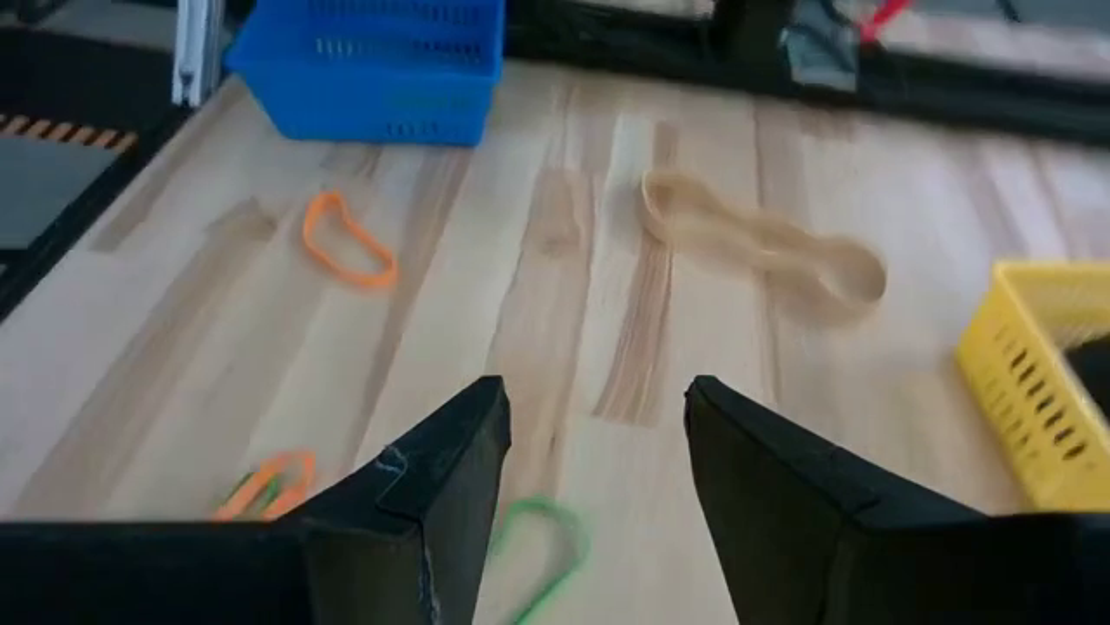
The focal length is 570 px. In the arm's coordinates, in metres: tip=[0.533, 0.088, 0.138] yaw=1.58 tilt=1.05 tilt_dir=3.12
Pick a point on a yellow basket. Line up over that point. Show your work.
Yellow basket: pixel (1046, 415)
Where the gripper would land: (561, 584)
Gap right in the image: about 0.202 m
Gap up in the image: about 0.058 m
Image right, in the arm's axes = (cos(yaw), sin(yaw)) = (cos(1.58), sin(1.58)) = (-0.009, 1.000)
Image up, in the arm's axes = (-sin(yaw), cos(yaw)) = (-1.000, -0.009)
Move = gap right * image right + gap up * image up = 0.202 * (-0.009, 1.000) + 0.058 * (-1.000, -0.009) = (-0.060, 0.201) m
Target = tip + move = (0.533, 0.088) + (-0.060, 0.201) = (0.473, 0.289) m
Distance to move = sqrt((-0.060)^2 + 0.201^2) = 0.210 m
Lined up to begin with (within 0.02 m)? 0.210 >= 0.02, so no
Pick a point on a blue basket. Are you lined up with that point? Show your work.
Blue basket: pixel (365, 70)
Where the gripper would land: (561, 584)
Gap right in the image: about -0.113 m
Gap up in the image: about 0.245 m
Image right, in the arm's axes = (cos(yaw), sin(yaw)) = (cos(1.58), sin(1.58)) = (-0.009, 1.000)
Image up, in the arm's axes = (-sin(yaw), cos(yaw)) = (-1.000, -0.009)
Move = gap right * image right + gap up * image up = -0.113 * (-0.009, 1.000) + 0.245 * (-1.000, -0.009) = (-0.244, -0.115) m
Target = tip + move = (0.533, 0.088) + (-0.244, -0.115) = (0.289, -0.027) m
Distance to move = sqrt((-0.244)^2 + (-0.115)^2) = 0.270 m
Lined up (within 0.02 m)? 0.270 >= 0.02, so no
